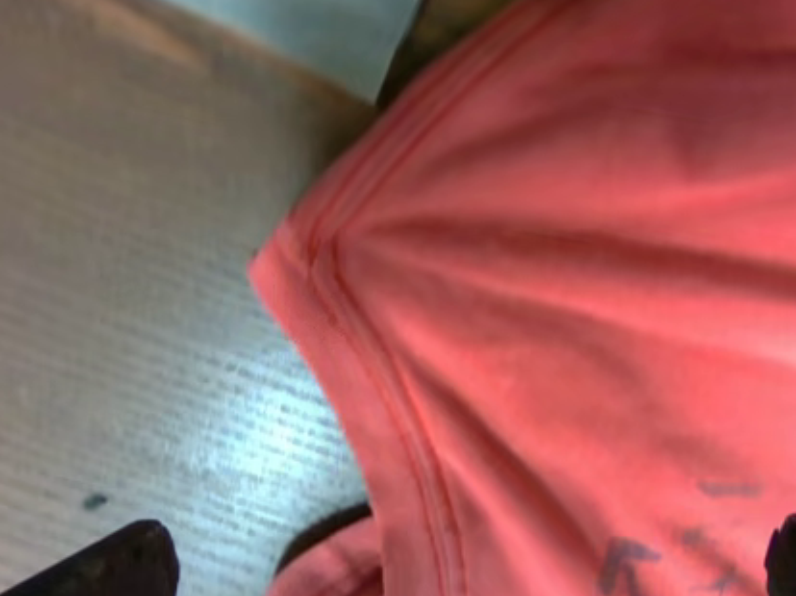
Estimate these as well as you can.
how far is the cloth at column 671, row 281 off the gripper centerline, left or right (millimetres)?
57 mm to the right
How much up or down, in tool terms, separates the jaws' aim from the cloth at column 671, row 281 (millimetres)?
6 mm up
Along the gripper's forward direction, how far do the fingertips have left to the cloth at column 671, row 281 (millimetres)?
About 96 mm
